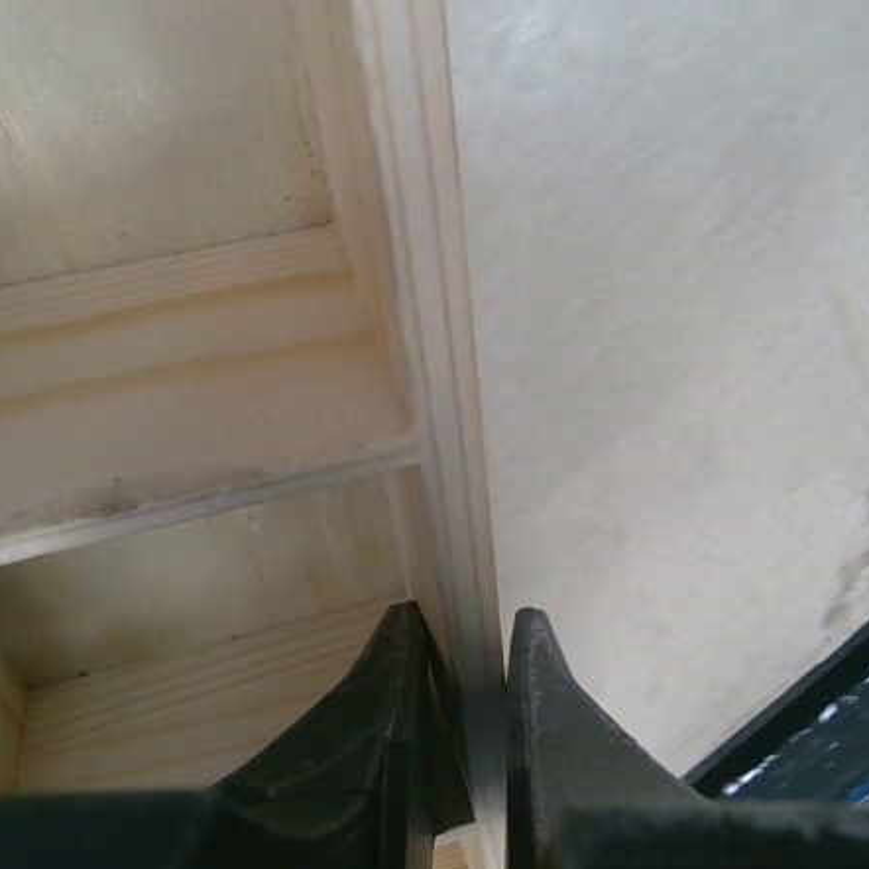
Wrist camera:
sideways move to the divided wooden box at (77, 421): Left by 2 inches.
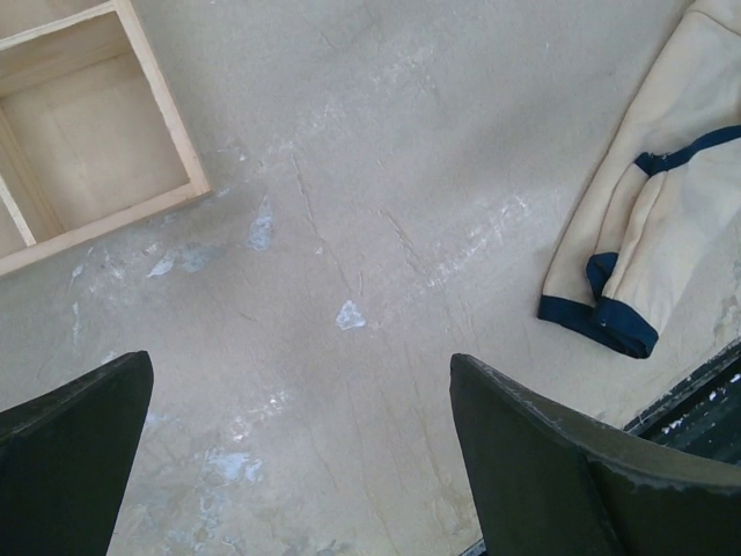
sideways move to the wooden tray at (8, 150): Left by 5 inches.
